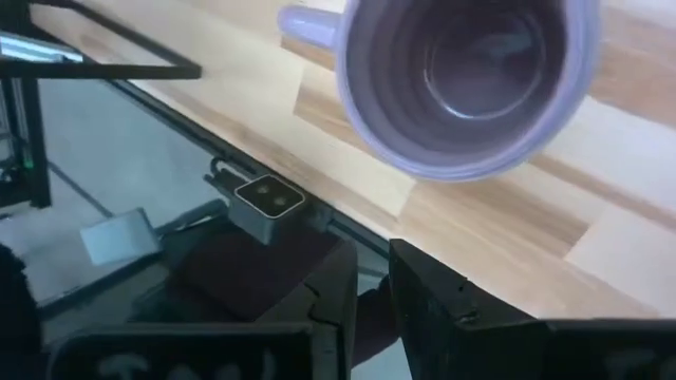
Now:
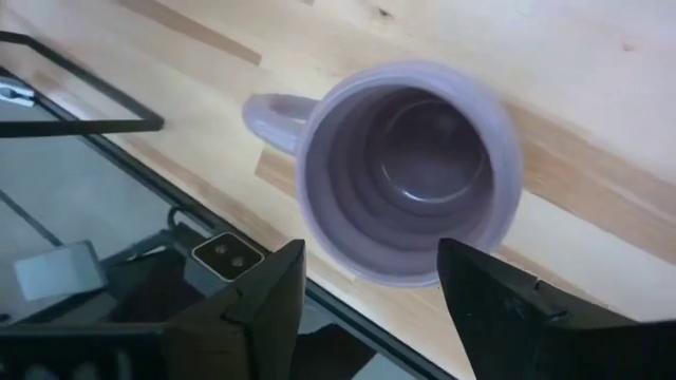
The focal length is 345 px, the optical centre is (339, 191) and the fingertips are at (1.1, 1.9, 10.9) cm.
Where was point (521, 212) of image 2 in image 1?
[576, 121]
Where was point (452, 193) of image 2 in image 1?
[497, 111]
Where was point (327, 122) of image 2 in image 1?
[366, 11]
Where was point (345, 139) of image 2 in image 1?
[389, 37]
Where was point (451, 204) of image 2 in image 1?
[494, 121]
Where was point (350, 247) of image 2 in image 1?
[399, 145]
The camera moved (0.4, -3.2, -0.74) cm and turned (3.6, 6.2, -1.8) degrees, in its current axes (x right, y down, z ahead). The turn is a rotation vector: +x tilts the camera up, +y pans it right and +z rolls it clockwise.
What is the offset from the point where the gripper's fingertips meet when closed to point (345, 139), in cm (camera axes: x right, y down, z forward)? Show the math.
In image 1: (389, 37)
Lens distortion: small
Corrected for the turn = (389, 37) rotated by (-3.6, -6.2, 1.8) degrees = (355, 65)
Parallax in y = 65 - 139 = -74 px
Pixels from centre = 65 - 191 = -126 px
Depth = (focal length * move down - pixels from centre * move ahead) / parallax = (345 * (-3.2) - (-126) * (-0.74)) / (-74) = (-1104 - 93.24) / (-74) = -1197.24 / (-74) = 16.2 cm
Right of the camera = (x - centre x) * depth / focal length = (345 - 339) * 16.2 / 345 = 0.3 cm
Down from the camera = (y - centre y) * depth / focal length = (139 - 191) * 16.2 / 345 = -2.4 cm
From the fingertips = (right, down, depth) - fingertips = (0.3, -2.4, 16.2) - (1.1, 1.9, 10.9) = (-0.8, -4.3, 5.3) cm
Between the fingers? no
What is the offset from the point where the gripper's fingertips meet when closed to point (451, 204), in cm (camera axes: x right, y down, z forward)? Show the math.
In image 1: (494, 121)
Lens distortion: small
Corrected for the turn = (494, 121) rotated by (-3.6, -6.2, 1.8) degrees = (451, 150)
Parallax in y = 150 - 204 = -54 px
Pixels from centre = 150 - 191 = -41 px
Depth = (focal length * move down - pixels from centre * move ahead) / parallax = (345 * (-3.2) - (-41) * (-0.74)) / (-54) = (-1104 - 30.34) / (-54) = -1134.34 / (-54) = 21.0 cm
Right of the camera = (x - centre x) * depth / focal length = (451 - 339) * 21.0 / 345 = 6.8 cm
Down from the camera = (y - centre y) * depth / focal length = (204 - 191) * 21.0 / 345 = 0.8 cm
From the fingertips = (right, down, depth) - fingertips = (6.8, 0.8, 21.0) - (1.1, 1.9, 10.9) = (5.7, -1.1, 10.1) cm
Between the fingers? no
